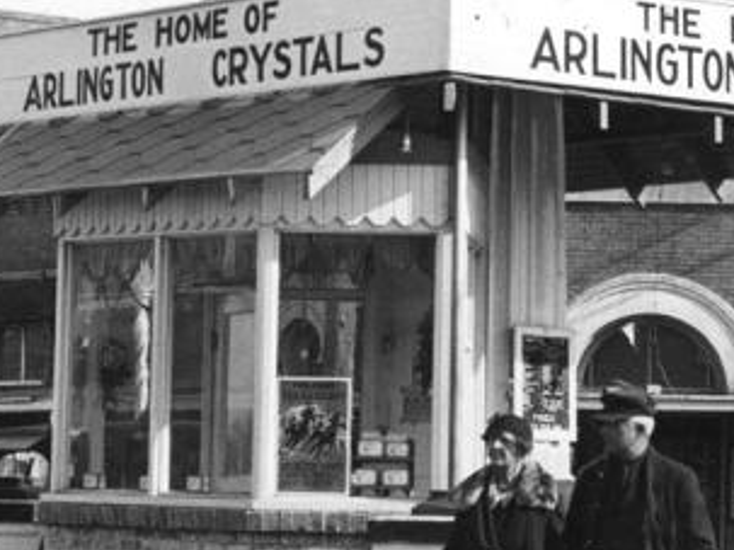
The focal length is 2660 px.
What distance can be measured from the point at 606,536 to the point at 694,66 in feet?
12.4

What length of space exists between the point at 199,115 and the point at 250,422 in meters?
1.76

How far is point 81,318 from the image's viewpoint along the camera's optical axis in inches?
621

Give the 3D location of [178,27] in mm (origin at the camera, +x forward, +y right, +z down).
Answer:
(14848, -1044, -1367)

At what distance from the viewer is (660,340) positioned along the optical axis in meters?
31.6

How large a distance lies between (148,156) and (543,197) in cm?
231

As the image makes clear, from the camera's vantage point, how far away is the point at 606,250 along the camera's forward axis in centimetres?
3146

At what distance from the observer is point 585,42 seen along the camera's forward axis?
13.8m

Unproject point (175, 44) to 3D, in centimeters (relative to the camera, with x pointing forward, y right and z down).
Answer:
(1487, -106, -127)

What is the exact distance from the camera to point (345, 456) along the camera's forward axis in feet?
47.0

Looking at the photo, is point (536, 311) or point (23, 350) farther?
point (23, 350)

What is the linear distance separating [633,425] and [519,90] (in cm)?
334

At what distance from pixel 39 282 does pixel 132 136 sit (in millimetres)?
26549

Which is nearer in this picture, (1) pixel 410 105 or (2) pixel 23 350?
(1) pixel 410 105

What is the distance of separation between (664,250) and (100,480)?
55.4 feet

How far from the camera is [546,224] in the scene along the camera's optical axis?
50.2 ft

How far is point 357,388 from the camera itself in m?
14.6

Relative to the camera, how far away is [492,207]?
49.3 feet

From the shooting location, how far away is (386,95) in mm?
13717

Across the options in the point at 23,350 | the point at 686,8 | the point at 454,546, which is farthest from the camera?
the point at 23,350

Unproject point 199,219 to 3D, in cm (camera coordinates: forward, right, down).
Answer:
(1463, -91, -30)

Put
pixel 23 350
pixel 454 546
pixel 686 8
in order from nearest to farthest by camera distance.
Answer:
pixel 454 546 < pixel 686 8 < pixel 23 350

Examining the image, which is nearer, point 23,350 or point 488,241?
point 488,241
